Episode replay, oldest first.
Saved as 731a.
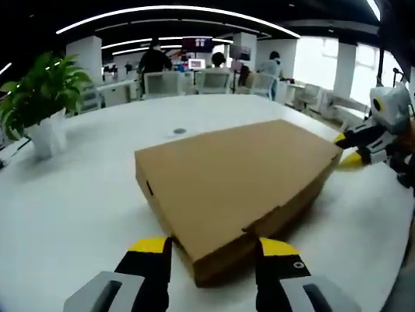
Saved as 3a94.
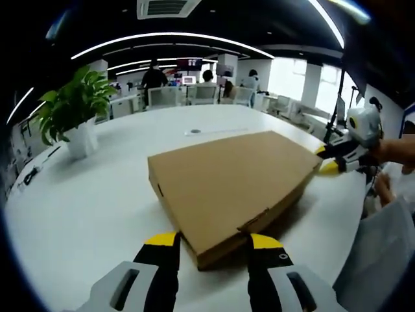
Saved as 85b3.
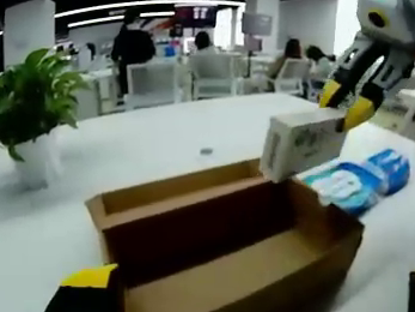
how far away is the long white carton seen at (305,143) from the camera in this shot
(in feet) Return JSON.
{"estimate_ft": 0.8}

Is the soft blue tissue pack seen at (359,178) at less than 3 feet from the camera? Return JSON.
{"estimate": true}

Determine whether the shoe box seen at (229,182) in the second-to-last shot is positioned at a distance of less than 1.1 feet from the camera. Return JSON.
{"estimate": true}

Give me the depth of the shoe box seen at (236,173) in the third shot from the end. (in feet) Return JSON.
{"estimate_ft": 0.5}

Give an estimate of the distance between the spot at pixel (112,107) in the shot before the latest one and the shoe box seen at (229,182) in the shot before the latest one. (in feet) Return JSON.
{"estimate_ft": 10.4}

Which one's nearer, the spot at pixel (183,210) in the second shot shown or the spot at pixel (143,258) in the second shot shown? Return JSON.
{"estimate": "spot at pixel (143,258) in the second shot shown"}

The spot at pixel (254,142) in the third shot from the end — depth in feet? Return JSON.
{"estimate_ft": 0.7}

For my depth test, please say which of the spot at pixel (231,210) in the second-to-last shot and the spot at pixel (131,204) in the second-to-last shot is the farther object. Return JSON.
{"estimate": "spot at pixel (131,204) in the second-to-last shot"}

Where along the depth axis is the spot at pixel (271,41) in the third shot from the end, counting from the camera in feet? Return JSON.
{"estimate_ft": 14.9}

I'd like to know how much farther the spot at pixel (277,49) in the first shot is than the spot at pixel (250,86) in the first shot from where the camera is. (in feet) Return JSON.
{"estimate_ft": 5.9}

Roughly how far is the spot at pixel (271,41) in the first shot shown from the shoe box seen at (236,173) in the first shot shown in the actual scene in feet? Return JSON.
{"estimate_ft": 21.1}

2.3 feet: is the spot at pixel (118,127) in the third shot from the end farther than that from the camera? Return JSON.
{"estimate": false}

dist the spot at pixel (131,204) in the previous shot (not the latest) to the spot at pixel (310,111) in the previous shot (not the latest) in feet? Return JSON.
{"estimate_ft": 15.4}

